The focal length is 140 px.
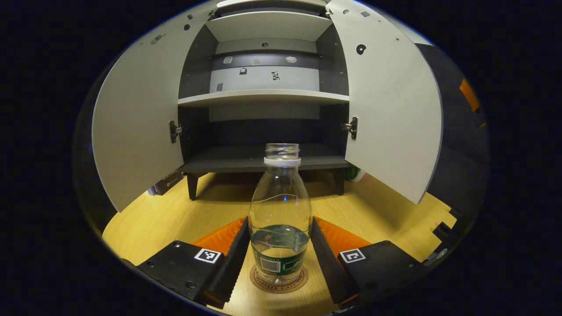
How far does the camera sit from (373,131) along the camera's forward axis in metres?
0.247

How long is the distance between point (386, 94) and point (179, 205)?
2.014ft

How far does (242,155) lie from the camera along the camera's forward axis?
410mm

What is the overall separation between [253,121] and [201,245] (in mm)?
528

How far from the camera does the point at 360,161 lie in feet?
0.979

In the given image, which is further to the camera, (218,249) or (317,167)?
(317,167)

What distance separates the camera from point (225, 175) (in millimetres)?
531

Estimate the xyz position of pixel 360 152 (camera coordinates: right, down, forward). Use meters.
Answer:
(0.193, -0.024, 0.298)

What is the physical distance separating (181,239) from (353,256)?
13.50 inches

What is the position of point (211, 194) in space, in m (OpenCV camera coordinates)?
(-0.223, 0.124, 0.407)

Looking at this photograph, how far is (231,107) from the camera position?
0.502 m

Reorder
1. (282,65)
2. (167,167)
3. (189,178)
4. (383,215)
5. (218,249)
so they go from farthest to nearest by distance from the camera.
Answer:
(282,65) → (189,178) → (383,215) → (167,167) → (218,249)

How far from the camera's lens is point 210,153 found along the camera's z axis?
16.48 inches

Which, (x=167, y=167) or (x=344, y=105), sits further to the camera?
(x=344, y=105)

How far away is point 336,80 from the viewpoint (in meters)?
0.379

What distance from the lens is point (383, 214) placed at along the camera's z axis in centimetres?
28.8

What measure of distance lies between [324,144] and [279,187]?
465 millimetres

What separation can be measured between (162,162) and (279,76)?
565 millimetres

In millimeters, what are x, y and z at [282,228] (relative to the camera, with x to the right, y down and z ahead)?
(2, 61, 98)

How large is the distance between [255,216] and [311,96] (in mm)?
313

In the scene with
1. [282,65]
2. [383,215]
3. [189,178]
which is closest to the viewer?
[383,215]

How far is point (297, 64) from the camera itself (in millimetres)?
491

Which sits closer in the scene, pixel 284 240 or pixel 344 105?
pixel 284 240
